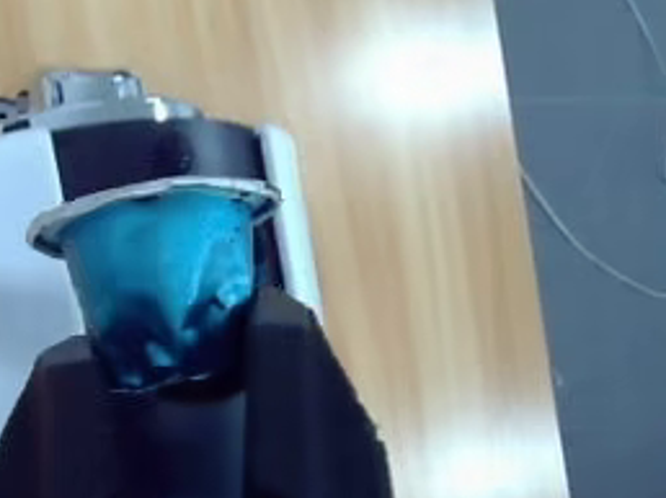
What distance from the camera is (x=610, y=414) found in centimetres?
170.8

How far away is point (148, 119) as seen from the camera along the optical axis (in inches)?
6.36

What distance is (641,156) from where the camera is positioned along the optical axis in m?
1.901

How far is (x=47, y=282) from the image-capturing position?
5.65 inches

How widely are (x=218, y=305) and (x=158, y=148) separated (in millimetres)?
67

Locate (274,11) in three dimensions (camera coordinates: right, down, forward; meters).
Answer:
(-0.034, -0.133, 0.459)

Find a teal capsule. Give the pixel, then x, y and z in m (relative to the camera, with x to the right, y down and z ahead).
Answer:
(158,282), at (-0.023, 0.004, 0.100)

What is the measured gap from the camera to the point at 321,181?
45.7 cm

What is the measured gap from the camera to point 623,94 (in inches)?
74.75

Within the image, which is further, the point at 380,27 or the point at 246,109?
the point at 380,27

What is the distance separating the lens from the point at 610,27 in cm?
191.1

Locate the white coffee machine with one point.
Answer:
(9, 372)

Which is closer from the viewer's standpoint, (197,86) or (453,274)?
(197,86)

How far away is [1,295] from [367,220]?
33.8 centimetres

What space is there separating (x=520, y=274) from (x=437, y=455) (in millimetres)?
136

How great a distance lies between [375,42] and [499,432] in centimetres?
25.2

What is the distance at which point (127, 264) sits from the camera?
3.94 inches

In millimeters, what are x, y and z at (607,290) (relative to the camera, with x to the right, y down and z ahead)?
(567, 95, 1763)

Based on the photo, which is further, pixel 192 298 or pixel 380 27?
pixel 380 27
